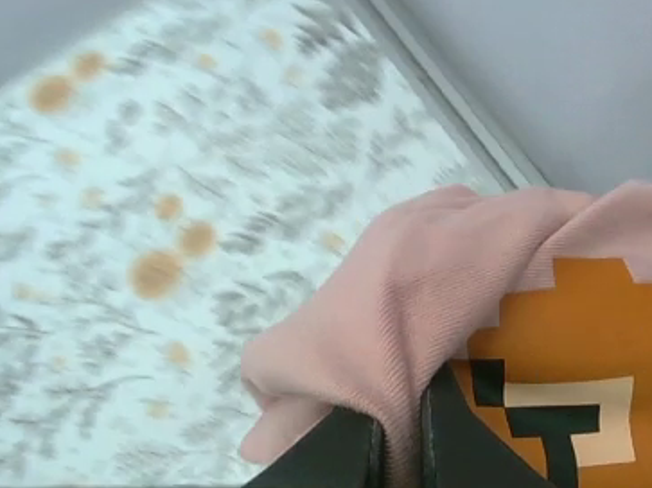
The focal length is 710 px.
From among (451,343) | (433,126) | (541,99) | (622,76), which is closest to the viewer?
(451,343)

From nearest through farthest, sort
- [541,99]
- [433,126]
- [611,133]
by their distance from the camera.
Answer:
[611,133]
[541,99]
[433,126]

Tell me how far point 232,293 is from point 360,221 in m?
0.108

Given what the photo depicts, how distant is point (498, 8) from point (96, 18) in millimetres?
384

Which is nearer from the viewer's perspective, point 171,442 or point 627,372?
point 627,372

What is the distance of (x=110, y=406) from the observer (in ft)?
1.705

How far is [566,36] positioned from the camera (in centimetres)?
37.4

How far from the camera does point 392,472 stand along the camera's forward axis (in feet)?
0.272

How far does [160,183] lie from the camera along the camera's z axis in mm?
579

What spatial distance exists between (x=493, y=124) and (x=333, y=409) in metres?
0.461

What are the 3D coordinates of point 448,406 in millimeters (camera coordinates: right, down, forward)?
(19, 25, 106)

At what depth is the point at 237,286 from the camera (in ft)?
1.742

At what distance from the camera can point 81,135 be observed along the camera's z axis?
61.3cm

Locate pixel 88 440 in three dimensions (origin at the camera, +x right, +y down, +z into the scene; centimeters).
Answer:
(-16.6, 13.9, 51.4)

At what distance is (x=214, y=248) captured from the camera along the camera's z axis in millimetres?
547

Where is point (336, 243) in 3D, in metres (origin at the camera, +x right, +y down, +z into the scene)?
(0.009, 0.000, 0.525)

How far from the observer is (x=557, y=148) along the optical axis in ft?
1.537

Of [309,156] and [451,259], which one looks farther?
[309,156]

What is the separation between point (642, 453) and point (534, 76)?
1.179 ft

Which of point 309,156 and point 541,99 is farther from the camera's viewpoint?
point 309,156

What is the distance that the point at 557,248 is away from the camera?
133mm

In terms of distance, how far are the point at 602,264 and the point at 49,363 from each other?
1.610ft
